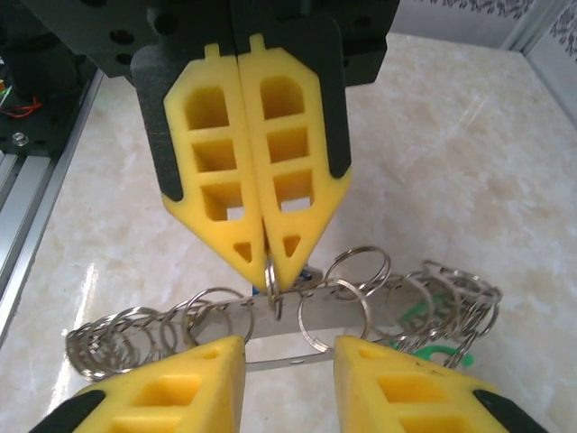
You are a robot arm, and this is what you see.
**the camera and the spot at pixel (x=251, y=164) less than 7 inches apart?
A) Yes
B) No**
A

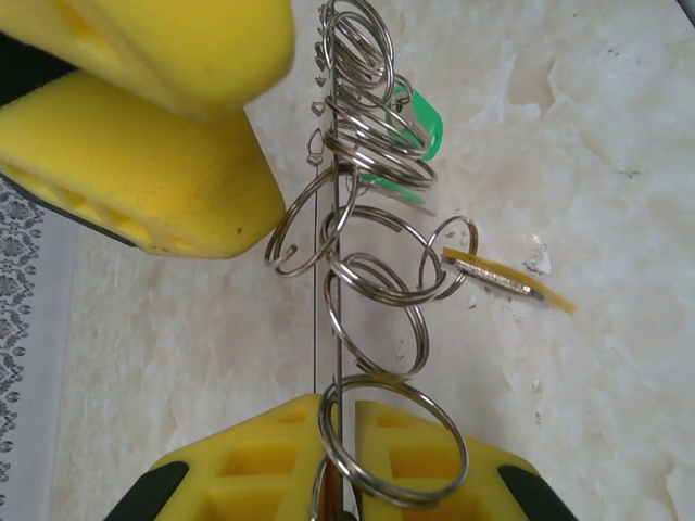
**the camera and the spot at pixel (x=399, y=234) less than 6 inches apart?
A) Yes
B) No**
B

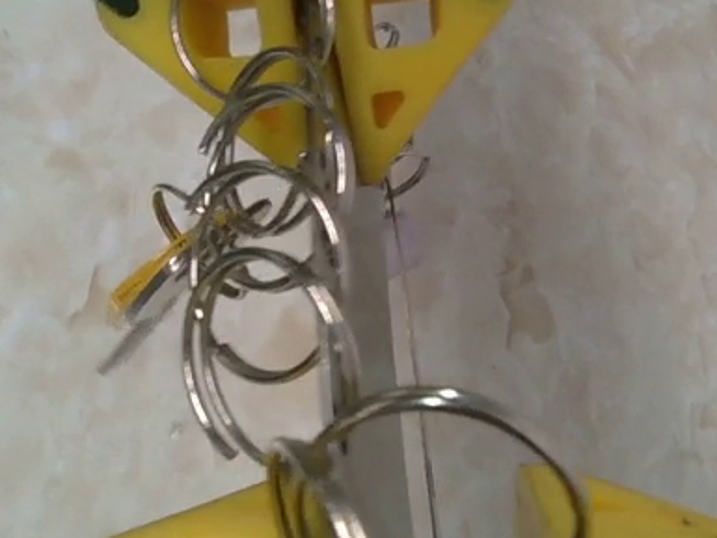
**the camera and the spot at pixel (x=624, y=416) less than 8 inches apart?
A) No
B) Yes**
A

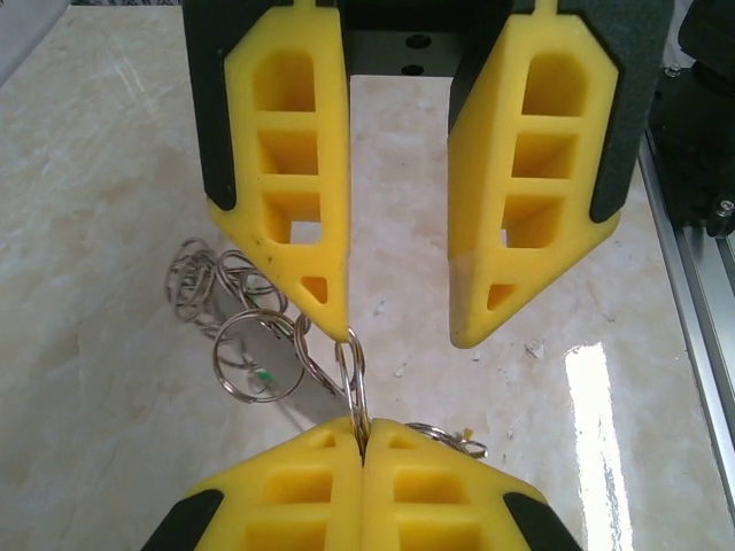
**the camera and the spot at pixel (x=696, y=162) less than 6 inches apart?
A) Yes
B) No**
B

